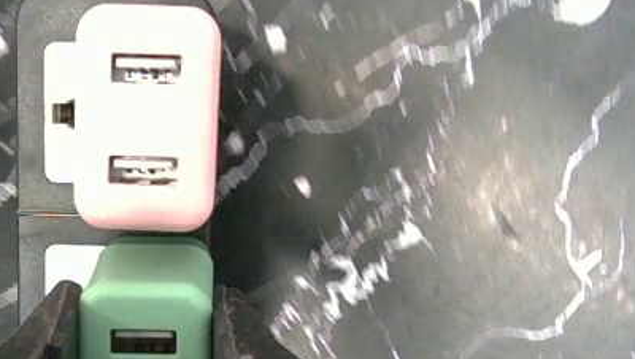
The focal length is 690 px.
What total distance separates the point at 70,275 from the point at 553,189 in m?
0.145

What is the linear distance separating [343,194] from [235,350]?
133 millimetres

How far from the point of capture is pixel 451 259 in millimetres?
228

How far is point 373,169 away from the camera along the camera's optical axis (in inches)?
9.00

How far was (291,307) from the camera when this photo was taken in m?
0.234

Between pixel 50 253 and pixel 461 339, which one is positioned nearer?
pixel 50 253

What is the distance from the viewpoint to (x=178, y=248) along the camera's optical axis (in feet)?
0.460

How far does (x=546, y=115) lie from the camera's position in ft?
0.730

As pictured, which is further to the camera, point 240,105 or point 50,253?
point 240,105

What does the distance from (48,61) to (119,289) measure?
6.8cm

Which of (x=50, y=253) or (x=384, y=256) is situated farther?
(x=384, y=256)

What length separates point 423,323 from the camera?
0.755ft

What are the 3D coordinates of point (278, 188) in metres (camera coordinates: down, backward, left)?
(0.003, -0.232, 0.014)

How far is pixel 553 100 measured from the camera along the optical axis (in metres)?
0.222

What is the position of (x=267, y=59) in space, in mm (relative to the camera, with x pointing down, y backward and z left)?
(-39, -229, 17)

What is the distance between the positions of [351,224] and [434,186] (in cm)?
2.8

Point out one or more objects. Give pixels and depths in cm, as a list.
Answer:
- long black plastic socket strip (43, 3): 15.9 cm
- pink-and-white boxy plug (145, 116): 11.9 cm

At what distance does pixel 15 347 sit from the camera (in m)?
0.096
